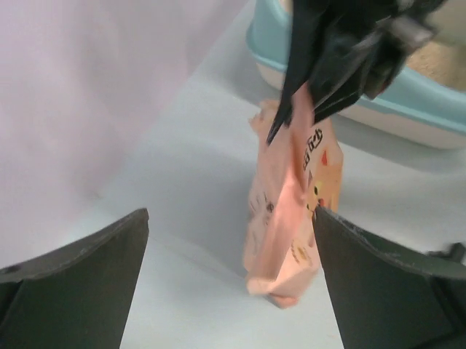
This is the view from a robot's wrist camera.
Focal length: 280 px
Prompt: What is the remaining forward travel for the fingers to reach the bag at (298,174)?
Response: 3.7cm

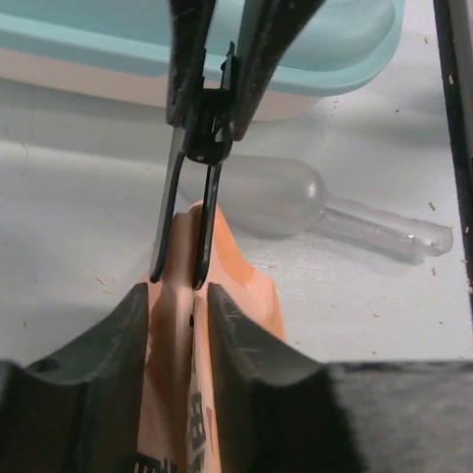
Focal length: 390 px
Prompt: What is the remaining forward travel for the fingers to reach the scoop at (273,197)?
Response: 13.9cm

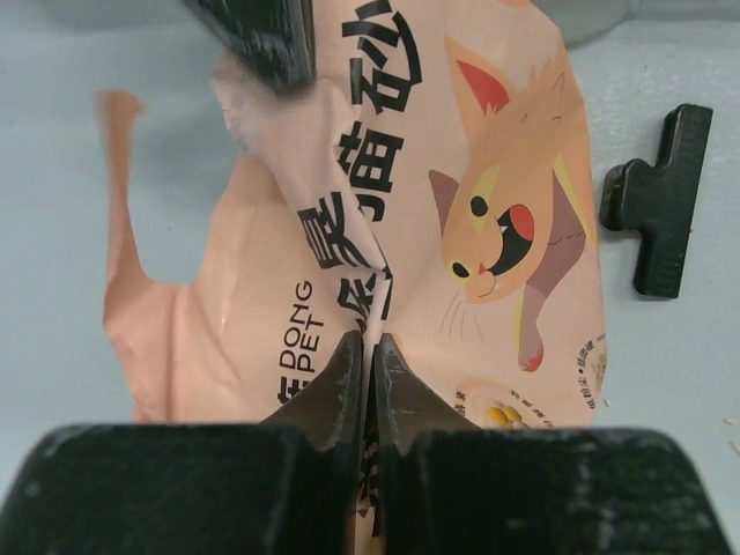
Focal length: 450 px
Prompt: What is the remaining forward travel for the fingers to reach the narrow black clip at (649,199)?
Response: 10.1cm

